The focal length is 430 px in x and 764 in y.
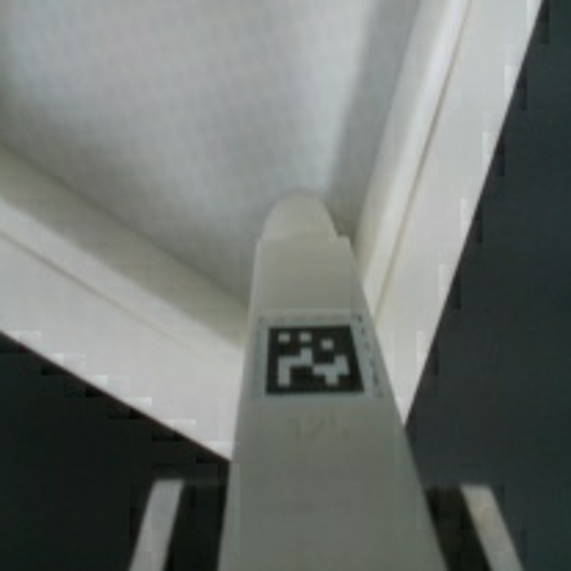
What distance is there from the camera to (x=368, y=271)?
0.504 feet

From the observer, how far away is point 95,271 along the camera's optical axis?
0.151m

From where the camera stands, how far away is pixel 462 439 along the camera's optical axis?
0.203 metres

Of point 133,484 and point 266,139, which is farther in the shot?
point 133,484

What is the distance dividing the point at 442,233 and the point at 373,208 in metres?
0.025

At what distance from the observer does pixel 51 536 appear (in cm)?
20.7

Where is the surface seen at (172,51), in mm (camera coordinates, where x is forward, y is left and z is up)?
(162, 42, 49)

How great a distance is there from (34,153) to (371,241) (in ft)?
0.422

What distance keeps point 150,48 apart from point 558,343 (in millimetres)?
186

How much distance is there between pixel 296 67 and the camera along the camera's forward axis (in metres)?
0.164

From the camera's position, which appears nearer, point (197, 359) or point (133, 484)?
point (197, 359)

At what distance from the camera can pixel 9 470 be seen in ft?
0.654

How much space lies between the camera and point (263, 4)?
6.26 inches

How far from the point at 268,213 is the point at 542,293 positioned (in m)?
0.120

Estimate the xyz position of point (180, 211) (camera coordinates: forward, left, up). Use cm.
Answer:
(17.4, 4.2, 1.7)

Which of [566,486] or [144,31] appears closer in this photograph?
[144,31]

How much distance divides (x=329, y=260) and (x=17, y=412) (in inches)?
6.14

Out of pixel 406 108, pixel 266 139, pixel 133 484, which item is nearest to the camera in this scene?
pixel 406 108

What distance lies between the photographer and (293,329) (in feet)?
0.299

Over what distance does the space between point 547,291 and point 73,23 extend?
200 millimetres

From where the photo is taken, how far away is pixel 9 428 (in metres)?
0.195

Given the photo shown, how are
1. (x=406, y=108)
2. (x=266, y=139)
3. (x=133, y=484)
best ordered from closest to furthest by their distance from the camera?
(x=406, y=108) → (x=266, y=139) → (x=133, y=484)

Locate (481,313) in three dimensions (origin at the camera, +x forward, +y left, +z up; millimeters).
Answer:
(189, -85, -7)
